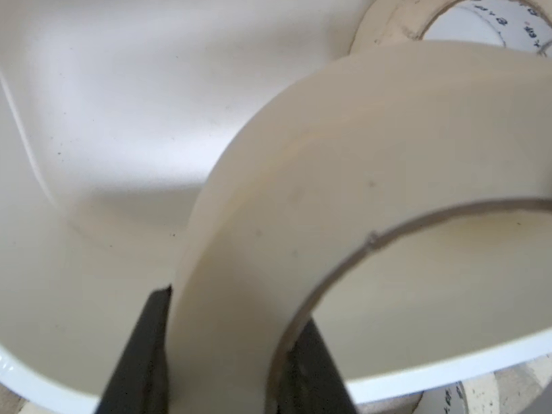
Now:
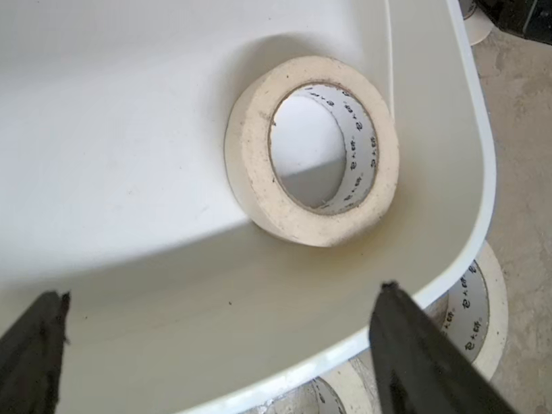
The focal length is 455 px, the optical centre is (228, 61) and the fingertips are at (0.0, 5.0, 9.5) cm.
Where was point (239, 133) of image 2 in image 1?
[371, 52]
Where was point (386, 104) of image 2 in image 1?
out of view
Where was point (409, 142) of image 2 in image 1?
out of view
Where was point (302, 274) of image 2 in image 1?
[455, 256]
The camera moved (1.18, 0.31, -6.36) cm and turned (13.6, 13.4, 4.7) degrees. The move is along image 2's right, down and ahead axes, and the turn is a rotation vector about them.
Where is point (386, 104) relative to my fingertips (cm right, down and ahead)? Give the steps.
In image 1: out of view, so can't triangulate
Depth by eye ≈ 33.6 cm
Right of the camera ≈ 11.7 cm
Down from the camera ≈ 2.9 cm
Offset = (right, down, depth) - fingertips = (11.7, 2.9, 33.6) - (0.0, 5.0, 9.5) = (11.7, -2.1, 24.1) cm
If I closed now, would that point be between the fingertips? no
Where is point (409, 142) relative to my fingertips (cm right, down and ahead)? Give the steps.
In image 1: out of view, so can't triangulate
Depth by eye ≈ 31.9 cm
Right of the camera ≈ 12.7 cm
Down from the camera ≈ 5.3 cm
Offset = (right, down, depth) - fingertips = (12.7, 5.3, 31.9) - (0.0, 5.0, 9.5) = (12.7, 0.3, 22.4) cm
If I closed now, would that point be between the fingertips? no
